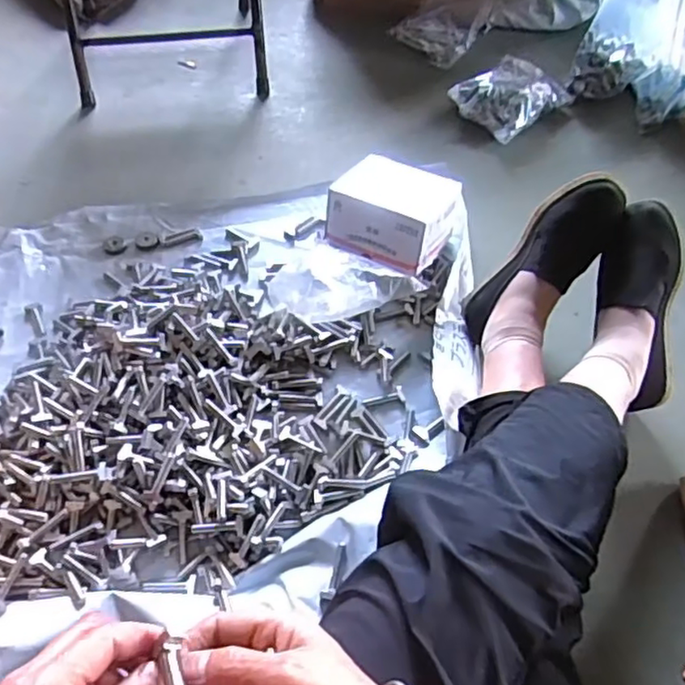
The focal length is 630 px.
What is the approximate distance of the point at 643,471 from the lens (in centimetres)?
74.5

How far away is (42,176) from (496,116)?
756 mm

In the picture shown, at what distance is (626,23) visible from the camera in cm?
108.7

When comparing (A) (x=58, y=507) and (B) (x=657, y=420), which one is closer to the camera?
(A) (x=58, y=507)

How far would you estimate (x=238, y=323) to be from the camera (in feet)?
2.607

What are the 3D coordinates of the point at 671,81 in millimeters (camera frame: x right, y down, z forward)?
(565, -448, 1085)

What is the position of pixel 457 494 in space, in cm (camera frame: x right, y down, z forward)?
(7.9, 10.5, 43.5)

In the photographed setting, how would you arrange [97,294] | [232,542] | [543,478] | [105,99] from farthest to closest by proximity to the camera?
1. [105,99]
2. [97,294]
3. [232,542]
4. [543,478]

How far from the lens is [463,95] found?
42.77 inches

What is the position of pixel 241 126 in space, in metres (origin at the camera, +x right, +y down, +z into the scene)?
(-0.177, -0.378, 1.104)

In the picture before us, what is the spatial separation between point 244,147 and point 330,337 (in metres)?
0.451

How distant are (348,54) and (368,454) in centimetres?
87.3

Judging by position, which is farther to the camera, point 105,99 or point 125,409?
point 105,99

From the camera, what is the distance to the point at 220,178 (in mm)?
1032

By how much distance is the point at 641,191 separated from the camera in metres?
1.048

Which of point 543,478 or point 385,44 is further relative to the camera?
point 385,44

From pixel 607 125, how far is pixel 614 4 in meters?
0.194

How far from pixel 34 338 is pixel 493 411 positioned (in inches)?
23.08

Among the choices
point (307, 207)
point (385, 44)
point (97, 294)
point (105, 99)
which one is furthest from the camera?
point (385, 44)

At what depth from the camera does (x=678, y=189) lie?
103.4 centimetres

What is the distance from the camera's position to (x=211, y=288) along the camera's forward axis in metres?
0.851

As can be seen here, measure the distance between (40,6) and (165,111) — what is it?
0.444 m

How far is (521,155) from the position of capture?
1.071 metres
